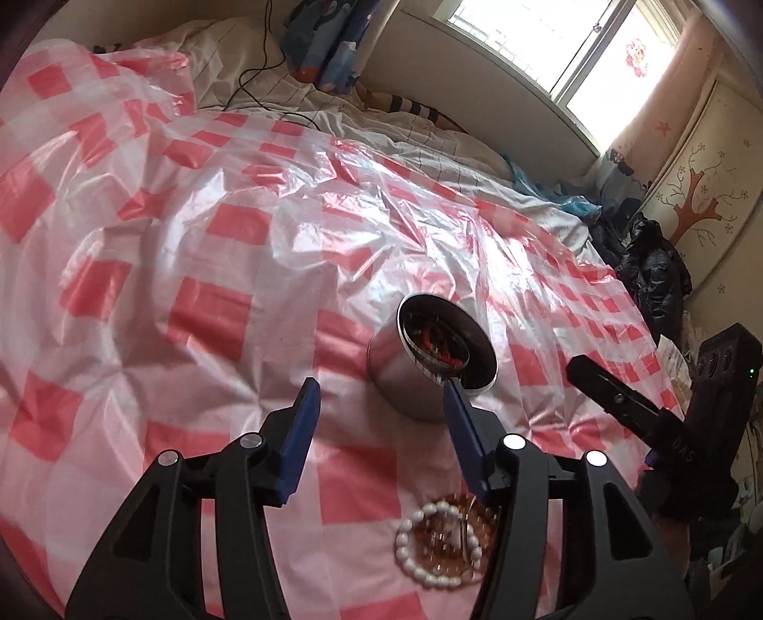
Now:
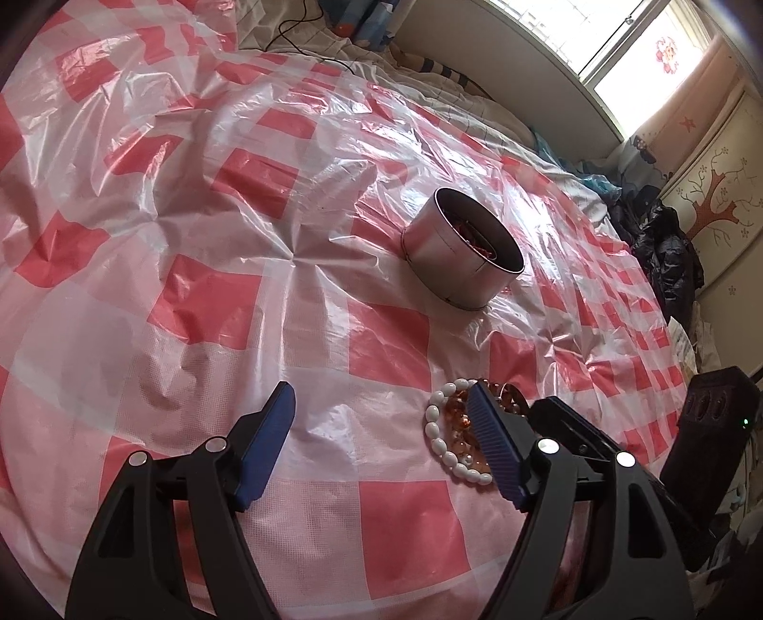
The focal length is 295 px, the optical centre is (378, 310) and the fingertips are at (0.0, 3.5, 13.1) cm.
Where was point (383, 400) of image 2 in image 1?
[354, 539]
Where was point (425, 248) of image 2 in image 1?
[390, 370]
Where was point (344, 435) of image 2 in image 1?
[321, 577]
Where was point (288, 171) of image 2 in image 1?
[241, 301]
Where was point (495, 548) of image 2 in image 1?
out of view
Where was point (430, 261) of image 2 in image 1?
[396, 383]
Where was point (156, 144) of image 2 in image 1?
[106, 276]
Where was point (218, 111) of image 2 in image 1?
[164, 223]
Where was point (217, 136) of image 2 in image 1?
[165, 263]
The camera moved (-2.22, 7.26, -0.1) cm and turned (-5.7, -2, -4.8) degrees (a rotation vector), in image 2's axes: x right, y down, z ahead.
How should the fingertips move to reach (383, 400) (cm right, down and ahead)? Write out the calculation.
Match in image 1: (354, 539)
Lens distortion: too large to triangulate
Depth by eye ≈ 14.9 cm
Right of the camera ≈ 0.2 cm
Down from the camera ≈ 4.7 cm
From the fingertips = (right, down, depth) - fingertips = (0.2, 4.7, 14.9) - (0.0, 3.5, 13.1) = (0.2, 1.2, 1.8) cm
If I closed now, would that point be between the fingertips? maybe
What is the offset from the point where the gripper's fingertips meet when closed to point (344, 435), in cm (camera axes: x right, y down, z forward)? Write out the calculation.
Match in image 1: (321, 577)
Lens distortion: too large to triangulate
Depth by eye ≈ 12.3 cm
Right of the camera ≈ -1.6 cm
Down from the camera ≈ 5.6 cm
From the fingertips = (right, down, depth) - fingertips = (-1.6, 5.6, 12.3) - (0.0, 3.5, 13.1) = (-1.6, 2.1, -0.8) cm
If I closed now, would that point be between the fingertips? no
